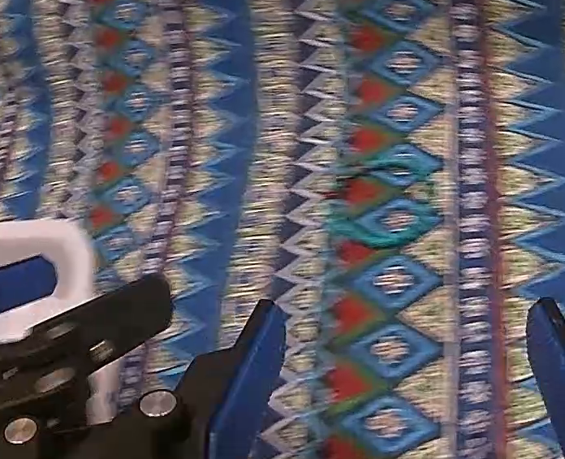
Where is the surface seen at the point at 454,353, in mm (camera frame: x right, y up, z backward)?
(81, -62, -229)

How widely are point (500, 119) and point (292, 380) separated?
19.2 centimetres

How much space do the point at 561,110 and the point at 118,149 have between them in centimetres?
32.9

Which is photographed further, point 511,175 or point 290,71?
point 290,71

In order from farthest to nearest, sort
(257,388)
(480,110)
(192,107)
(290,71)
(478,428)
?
1. (192,107)
2. (290,71)
3. (480,110)
4. (478,428)
5. (257,388)

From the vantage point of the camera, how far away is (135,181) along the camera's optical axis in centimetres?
37.9

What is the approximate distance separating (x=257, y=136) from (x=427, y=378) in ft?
0.655

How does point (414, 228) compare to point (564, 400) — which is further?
point (414, 228)

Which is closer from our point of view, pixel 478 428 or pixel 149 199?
pixel 478 428

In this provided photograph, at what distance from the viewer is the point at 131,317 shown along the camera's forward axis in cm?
14.9

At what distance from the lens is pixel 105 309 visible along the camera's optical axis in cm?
14.2

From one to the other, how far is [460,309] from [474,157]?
0.299 ft

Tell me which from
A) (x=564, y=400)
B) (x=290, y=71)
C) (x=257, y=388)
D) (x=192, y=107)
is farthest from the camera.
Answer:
(x=192, y=107)

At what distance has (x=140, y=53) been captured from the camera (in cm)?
37.2

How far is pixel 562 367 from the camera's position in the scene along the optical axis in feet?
0.277

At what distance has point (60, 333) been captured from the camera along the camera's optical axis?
0.407 ft

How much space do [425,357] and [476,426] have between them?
0.043 meters

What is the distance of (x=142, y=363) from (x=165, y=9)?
25.1 centimetres

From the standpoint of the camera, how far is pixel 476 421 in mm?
210

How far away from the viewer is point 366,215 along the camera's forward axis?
28.4 cm

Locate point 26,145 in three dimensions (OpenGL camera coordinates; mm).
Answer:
(-250, 71, -432)

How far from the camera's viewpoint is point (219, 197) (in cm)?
33.9

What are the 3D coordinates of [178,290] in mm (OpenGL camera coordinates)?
(-69, -40, -321)
